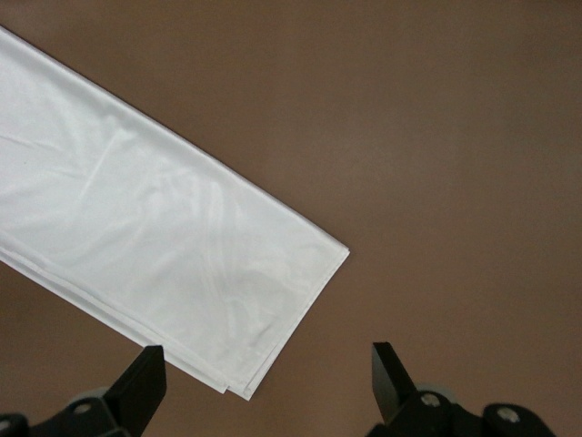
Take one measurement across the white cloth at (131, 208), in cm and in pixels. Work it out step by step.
True size ≈ 35.7 cm
Edges: (74, 303), (177, 135)
Size in the image = sqrt((177 - 74)^2 + (303 - 135)^2) = 197 px
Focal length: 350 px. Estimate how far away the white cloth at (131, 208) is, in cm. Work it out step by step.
Distance from the camera = focal length * true size / size in the image = 350 * 35.7 / 197 = 63.4 cm
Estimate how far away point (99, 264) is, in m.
0.62
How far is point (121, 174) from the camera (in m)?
0.61
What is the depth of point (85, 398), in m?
0.11
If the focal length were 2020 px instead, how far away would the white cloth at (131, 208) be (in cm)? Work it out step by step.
Distance from the camera = focal length * true size / size in the image = 2020 * 35.7 / 197 = 366.1 cm
